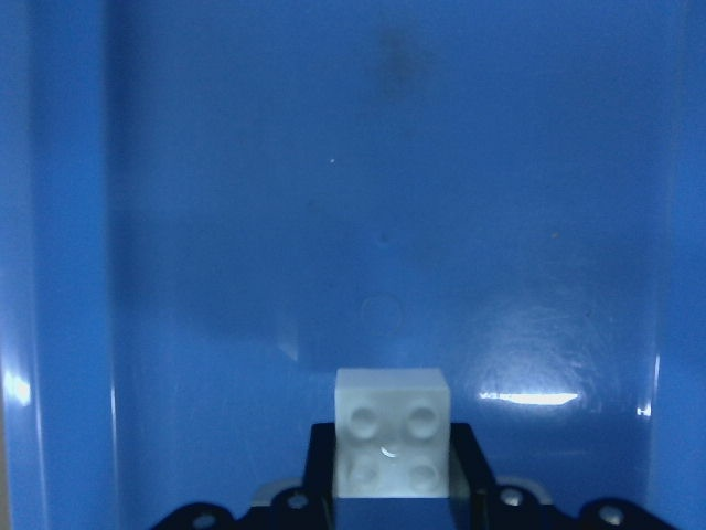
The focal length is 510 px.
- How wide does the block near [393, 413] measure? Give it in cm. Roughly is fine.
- 3 centimeters.
